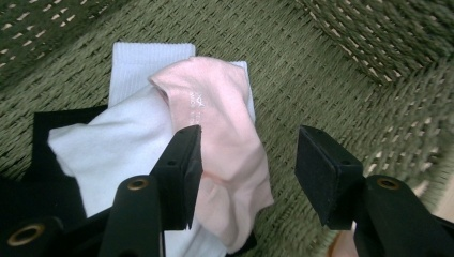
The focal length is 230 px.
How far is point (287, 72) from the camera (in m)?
0.235
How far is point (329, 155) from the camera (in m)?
0.078
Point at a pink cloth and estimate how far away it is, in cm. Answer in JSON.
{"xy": [202, 82], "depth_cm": 16.6}
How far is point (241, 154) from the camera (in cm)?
17.8
